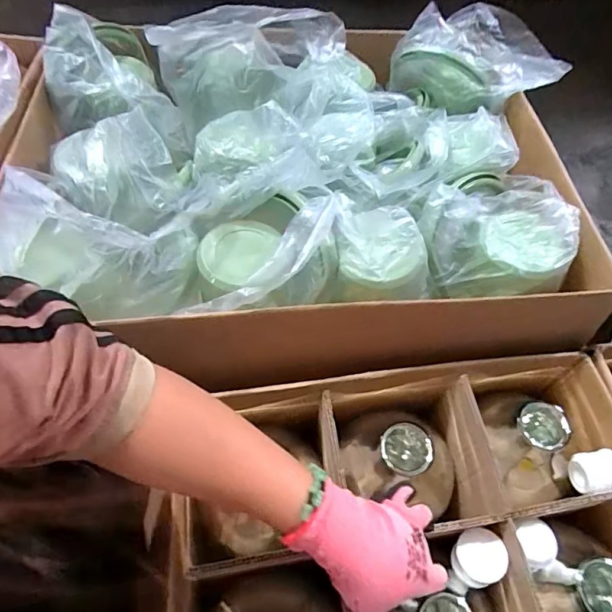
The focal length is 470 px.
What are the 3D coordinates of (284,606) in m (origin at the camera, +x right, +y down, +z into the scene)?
(-0.018, 0.274, 0.432)

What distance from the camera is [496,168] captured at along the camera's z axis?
0.570 metres

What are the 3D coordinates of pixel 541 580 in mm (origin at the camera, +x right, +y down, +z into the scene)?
(224, 260, 438)

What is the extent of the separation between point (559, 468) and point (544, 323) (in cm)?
15.8

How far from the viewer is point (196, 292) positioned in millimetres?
522

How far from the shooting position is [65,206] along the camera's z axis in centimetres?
43.1

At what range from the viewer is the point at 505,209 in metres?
0.529

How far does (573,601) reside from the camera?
40.9cm

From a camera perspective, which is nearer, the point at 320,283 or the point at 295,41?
the point at 320,283

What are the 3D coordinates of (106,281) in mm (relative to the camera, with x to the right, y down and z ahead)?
(-183, -23, 441)

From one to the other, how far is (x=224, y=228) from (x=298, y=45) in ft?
1.155

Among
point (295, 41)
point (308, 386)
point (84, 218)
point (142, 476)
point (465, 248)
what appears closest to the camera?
point (142, 476)

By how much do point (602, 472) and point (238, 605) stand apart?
1.231ft

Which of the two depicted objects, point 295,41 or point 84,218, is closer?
point 84,218

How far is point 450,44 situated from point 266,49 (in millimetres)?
264

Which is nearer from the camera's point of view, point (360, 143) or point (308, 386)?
point (308, 386)

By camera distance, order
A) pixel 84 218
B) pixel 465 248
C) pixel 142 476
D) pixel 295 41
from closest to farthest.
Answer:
pixel 142 476, pixel 84 218, pixel 465 248, pixel 295 41

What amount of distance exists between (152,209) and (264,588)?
1.336ft

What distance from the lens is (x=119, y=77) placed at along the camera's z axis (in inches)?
22.79

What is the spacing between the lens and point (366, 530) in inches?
13.15

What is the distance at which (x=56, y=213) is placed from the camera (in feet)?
1.421

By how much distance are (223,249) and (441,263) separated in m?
0.245

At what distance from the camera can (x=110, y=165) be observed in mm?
528
